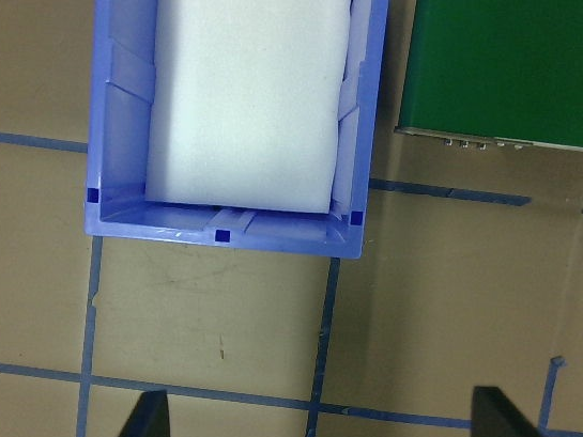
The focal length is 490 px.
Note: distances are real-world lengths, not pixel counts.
the spot at (267, 332) distance from the spot at (422, 184) = 215 millimetres
the spot at (128, 324) range from camera = 505 millimetres
depth of the spot at (267, 332) = 506 millimetres
depth of the spot at (357, 276) = 501 millimetres
depth reading for the spot at (393, 235) = 496 millimetres
